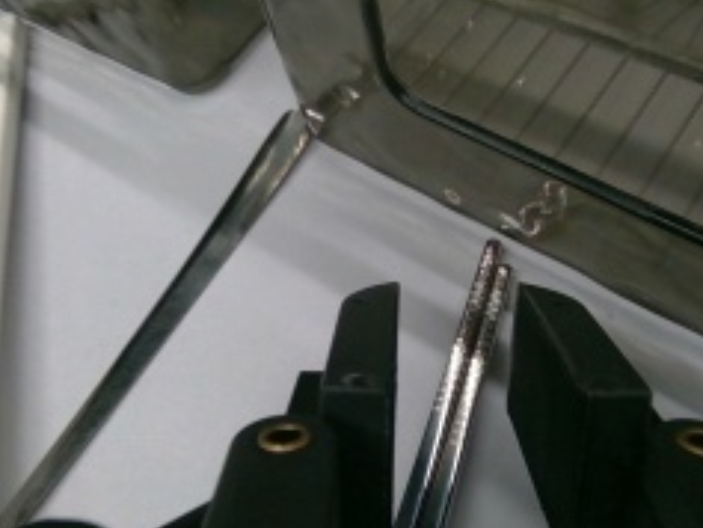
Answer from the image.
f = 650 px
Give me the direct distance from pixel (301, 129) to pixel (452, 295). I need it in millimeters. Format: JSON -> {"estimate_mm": 62}
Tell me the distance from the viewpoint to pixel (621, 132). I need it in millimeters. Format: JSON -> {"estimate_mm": 94}
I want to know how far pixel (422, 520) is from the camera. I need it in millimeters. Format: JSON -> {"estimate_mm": 117}
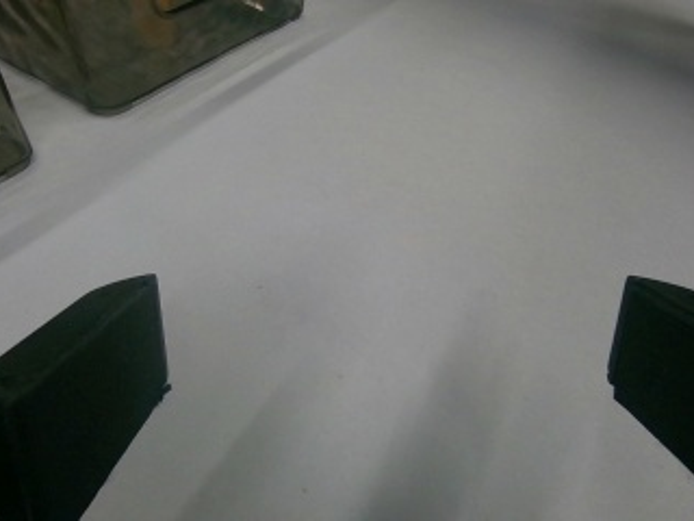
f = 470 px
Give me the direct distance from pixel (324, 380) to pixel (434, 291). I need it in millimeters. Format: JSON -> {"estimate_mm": 52}
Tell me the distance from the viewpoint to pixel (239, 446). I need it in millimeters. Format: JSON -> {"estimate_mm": 124}
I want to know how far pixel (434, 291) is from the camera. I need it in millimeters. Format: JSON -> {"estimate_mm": 166}
